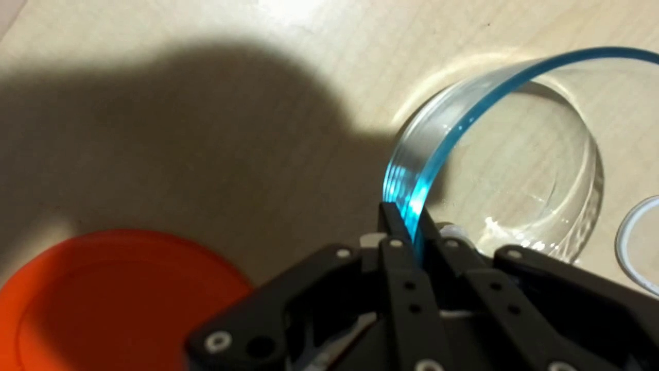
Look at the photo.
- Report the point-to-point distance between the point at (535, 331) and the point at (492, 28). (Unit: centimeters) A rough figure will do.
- 18 cm
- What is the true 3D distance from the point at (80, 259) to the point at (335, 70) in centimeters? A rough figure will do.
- 17 cm
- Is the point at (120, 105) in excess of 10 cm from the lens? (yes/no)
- Yes
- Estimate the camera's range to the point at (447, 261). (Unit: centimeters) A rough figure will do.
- 12 cm
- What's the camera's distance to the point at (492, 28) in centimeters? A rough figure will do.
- 20 cm
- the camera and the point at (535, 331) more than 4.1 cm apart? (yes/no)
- Yes
